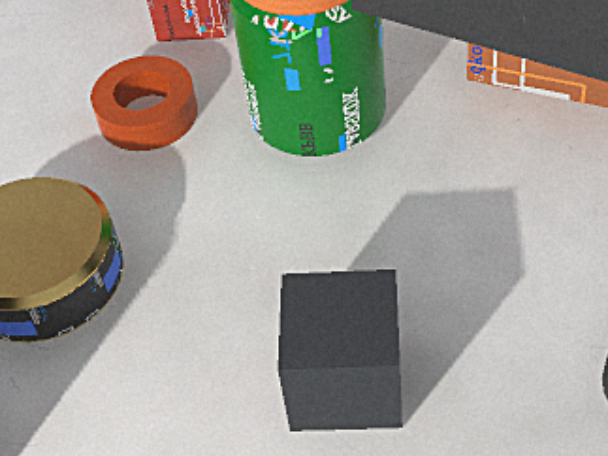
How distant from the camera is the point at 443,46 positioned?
0.667m

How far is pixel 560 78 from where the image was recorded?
619mm

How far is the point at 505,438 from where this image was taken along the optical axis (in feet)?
1.632

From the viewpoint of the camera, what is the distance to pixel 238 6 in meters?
0.560

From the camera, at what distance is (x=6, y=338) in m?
0.550

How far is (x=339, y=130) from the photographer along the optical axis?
599 millimetres
